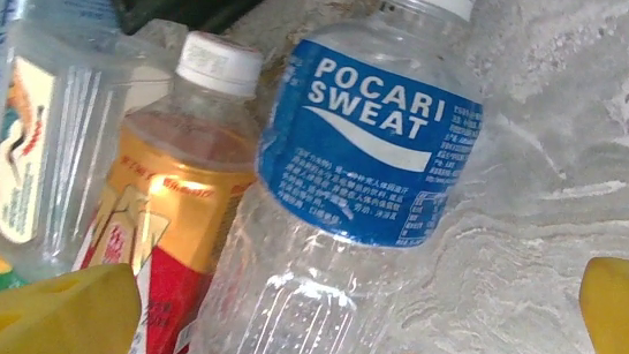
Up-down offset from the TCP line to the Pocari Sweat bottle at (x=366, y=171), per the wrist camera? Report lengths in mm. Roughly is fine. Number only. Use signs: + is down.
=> -8
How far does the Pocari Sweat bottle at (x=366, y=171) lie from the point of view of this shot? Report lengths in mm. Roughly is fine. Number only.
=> 118
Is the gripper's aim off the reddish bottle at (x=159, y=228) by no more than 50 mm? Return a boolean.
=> false
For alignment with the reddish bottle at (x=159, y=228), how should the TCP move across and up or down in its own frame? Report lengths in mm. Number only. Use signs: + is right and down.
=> -70, 32
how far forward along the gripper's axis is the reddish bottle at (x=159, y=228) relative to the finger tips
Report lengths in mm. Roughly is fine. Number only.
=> 56
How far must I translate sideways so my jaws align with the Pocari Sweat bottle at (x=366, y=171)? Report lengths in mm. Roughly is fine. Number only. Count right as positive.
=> 2
